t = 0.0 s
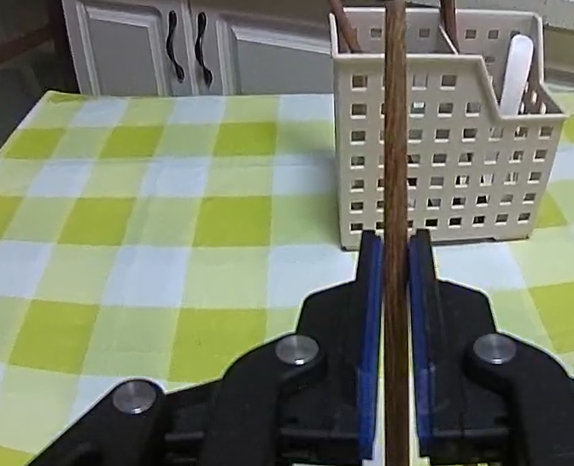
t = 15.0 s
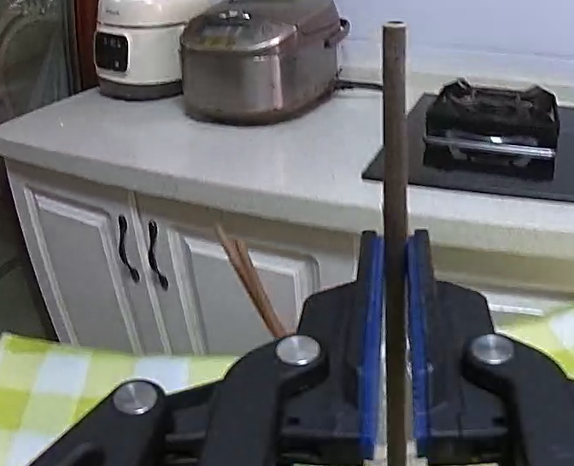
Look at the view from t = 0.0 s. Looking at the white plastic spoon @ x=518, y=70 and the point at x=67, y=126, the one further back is the point at x=67, y=126.
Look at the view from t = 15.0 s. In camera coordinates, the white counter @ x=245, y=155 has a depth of 803 millimetres.
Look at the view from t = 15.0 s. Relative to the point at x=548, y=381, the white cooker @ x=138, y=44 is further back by 934 millimetres.
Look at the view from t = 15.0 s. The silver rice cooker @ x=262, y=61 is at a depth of 856 millimetres.
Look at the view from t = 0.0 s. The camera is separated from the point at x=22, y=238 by 394 millimetres.
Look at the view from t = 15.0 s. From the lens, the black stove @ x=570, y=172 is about 674 millimetres away.
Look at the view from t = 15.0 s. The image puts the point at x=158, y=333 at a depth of 998 millimetres.
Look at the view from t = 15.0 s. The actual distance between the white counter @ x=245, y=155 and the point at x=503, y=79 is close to 619 millimetres.
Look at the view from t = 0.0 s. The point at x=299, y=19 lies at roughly 741 millimetres from the camera.
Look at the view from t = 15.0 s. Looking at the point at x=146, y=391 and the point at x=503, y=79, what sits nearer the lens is the point at x=146, y=391.
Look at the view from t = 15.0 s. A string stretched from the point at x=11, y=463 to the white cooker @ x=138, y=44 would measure 838 millimetres.
